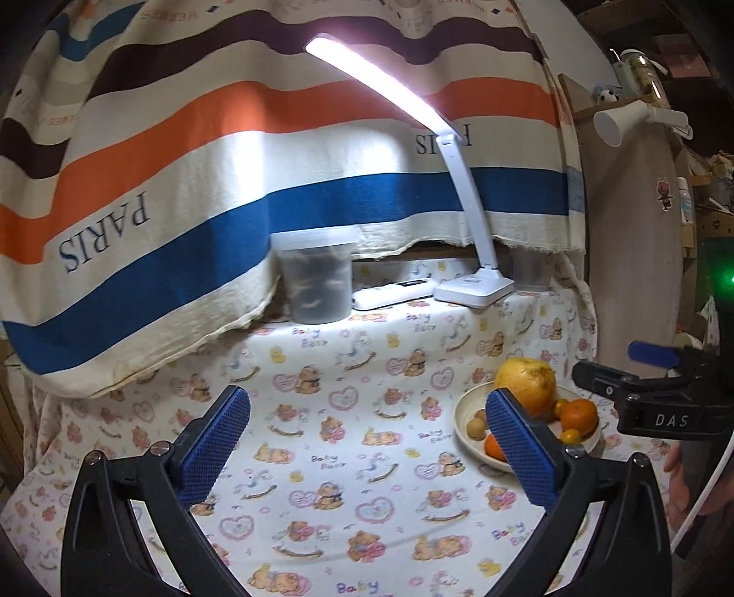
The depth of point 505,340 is 37cm.
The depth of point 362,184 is 34cm.
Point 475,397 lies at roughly 36cm from the camera.
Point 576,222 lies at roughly 30cm from the camera.
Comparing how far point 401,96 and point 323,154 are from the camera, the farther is point 323,154.
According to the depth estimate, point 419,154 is 39cm from the camera.
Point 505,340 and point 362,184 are 30cm apart.
